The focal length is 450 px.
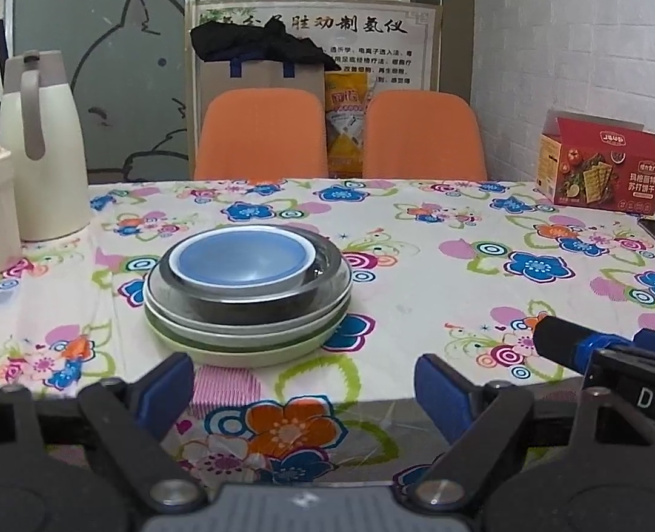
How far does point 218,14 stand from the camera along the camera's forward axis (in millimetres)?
1479

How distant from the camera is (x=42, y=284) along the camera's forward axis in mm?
429

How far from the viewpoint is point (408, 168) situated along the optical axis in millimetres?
1267

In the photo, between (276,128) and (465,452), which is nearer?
(465,452)

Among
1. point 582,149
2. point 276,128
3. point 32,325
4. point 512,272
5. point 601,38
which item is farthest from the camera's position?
point 276,128

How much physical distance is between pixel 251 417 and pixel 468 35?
1.73 meters

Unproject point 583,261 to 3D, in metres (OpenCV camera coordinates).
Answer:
(0.332, -0.004, 0.518)

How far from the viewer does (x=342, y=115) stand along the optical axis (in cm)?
156.7

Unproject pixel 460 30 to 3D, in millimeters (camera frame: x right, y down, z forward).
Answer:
(531, -920, 1551)

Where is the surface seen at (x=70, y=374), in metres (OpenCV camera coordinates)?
(-0.198, 0.086, 0.303)

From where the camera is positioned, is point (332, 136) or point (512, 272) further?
point (332, 136)

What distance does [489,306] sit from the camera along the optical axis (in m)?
0.42

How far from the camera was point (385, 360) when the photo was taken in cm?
34.5

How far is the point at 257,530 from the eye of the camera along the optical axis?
0.05 meters

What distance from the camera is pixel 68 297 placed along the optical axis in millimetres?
409

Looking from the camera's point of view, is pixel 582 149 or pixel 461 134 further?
pixel 461 134

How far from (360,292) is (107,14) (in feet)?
5.61

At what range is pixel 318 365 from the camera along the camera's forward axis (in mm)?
338

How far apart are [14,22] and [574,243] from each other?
215.2 cm

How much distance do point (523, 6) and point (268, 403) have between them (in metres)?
1.41

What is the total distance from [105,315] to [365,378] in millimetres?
244

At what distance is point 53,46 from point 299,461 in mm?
1934

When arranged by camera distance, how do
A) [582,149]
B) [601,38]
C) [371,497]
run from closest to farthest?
1. [371,497]
2. [582,149]
3. [601,38]
